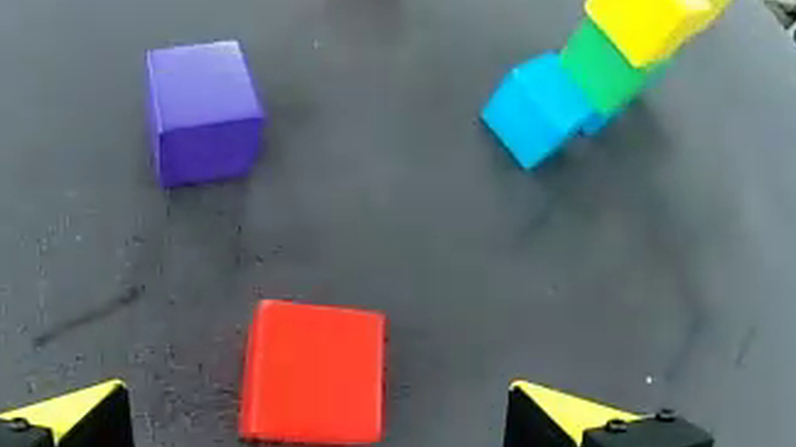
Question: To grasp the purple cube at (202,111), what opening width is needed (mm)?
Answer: 30 millimetres

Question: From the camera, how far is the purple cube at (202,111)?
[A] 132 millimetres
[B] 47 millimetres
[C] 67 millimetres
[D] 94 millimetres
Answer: A

